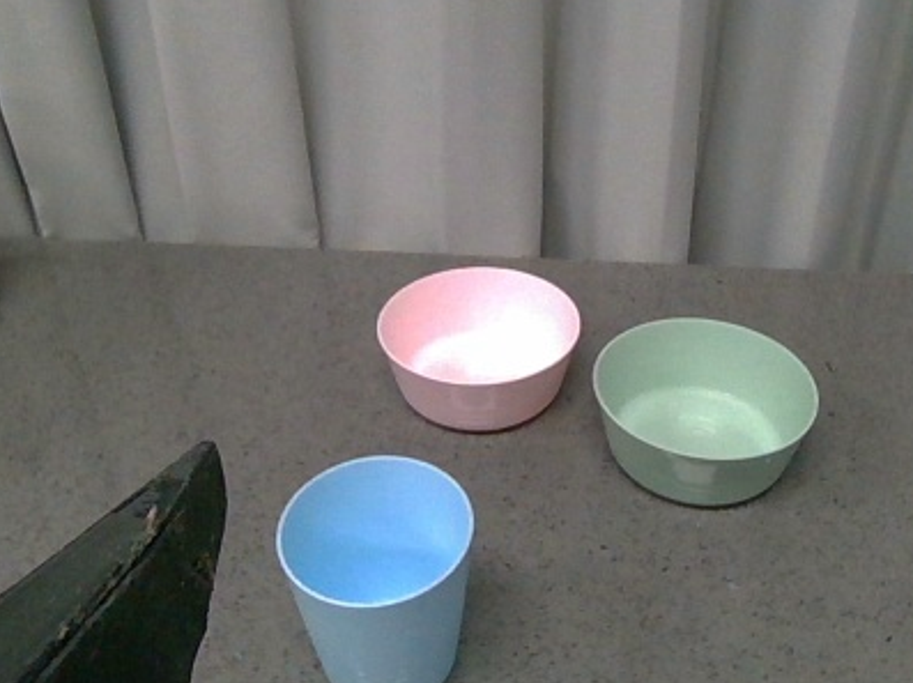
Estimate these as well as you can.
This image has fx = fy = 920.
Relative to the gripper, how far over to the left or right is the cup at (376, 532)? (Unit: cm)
left 6.7
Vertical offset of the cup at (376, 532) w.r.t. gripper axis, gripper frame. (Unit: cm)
down 23.9
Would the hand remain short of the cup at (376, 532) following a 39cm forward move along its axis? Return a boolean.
False
